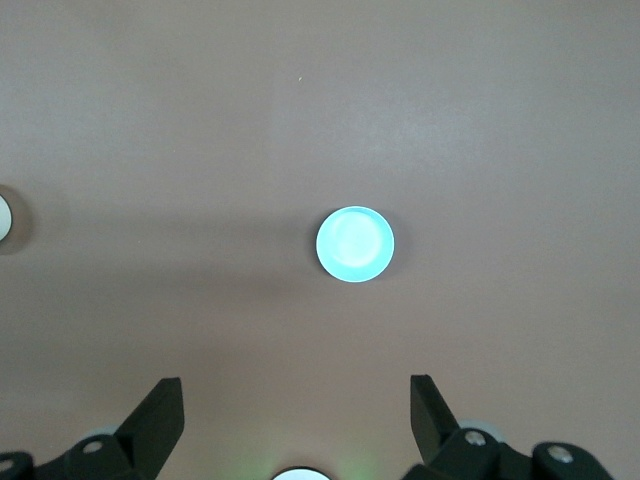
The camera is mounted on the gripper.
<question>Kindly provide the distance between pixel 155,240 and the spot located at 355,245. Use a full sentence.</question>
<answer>The spot located at 355,245 lies at a distance from pixel 155,240 of about 33.7 centimetres.</answer>
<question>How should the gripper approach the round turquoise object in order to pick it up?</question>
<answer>Center it between the fingers, then close gently.</answer>
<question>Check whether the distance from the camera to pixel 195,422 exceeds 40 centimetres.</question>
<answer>Yes.</answer>
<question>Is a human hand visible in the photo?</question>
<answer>No, none is visible.</answer>
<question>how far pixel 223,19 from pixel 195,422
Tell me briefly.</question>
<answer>The Euclidean distance from pixel 223,19 to pixel 195,422 measures 69.2 centimetres.</answer>
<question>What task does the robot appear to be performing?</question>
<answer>Unclear; possibly reaching for a round object.</answer>
